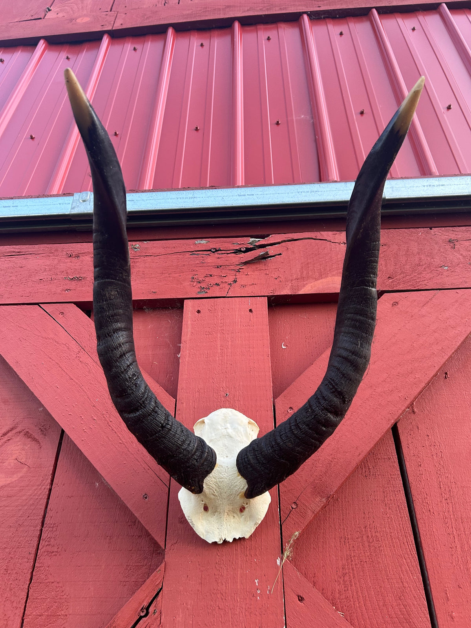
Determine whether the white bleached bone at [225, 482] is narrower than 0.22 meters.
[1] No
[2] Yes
[2] Yes
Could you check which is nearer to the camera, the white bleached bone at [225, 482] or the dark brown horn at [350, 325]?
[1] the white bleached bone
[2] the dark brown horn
[2] the dark brown horn
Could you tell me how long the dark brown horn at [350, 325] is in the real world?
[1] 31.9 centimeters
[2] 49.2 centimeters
[2] 49.2 centimeters
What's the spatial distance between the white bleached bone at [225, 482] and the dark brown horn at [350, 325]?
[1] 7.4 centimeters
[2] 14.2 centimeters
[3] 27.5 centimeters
[3] 27.5 centimeters
